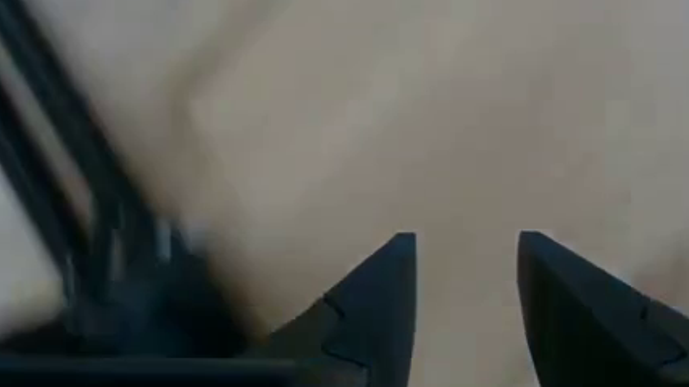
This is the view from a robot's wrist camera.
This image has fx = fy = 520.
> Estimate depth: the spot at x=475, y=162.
approximately 272 mm
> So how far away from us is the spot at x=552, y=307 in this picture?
approximately 79 mm
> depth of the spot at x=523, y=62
approximately 261 mm
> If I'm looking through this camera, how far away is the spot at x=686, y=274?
approximately 227 mm
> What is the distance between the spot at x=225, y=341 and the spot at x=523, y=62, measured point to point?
approximately 235 mm
